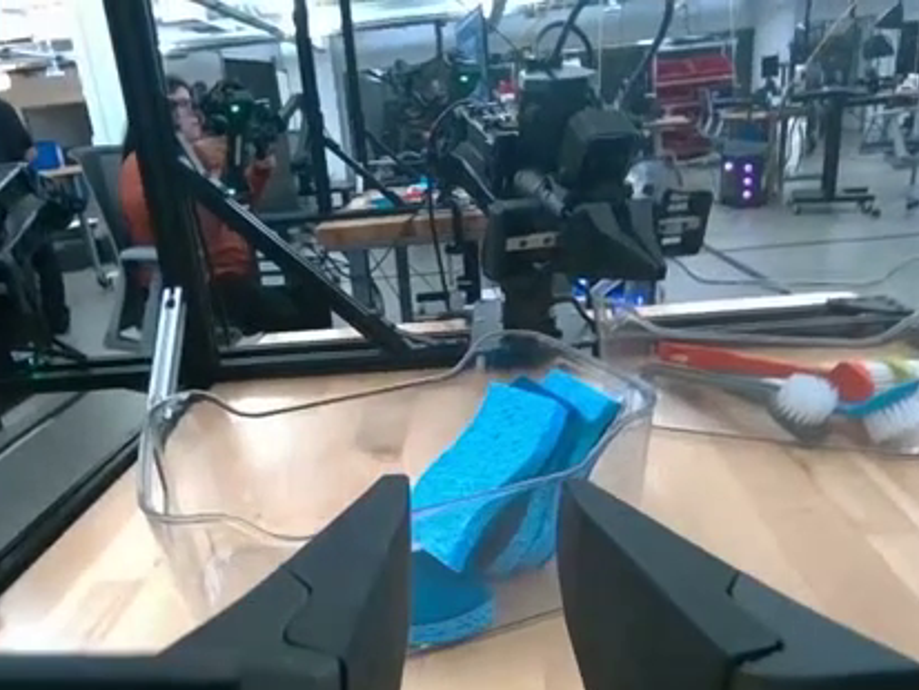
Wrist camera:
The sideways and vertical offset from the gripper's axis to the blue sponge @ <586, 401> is 7 cm to the right and 7 cm down.
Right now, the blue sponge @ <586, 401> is 26 cm from the gripper tips.
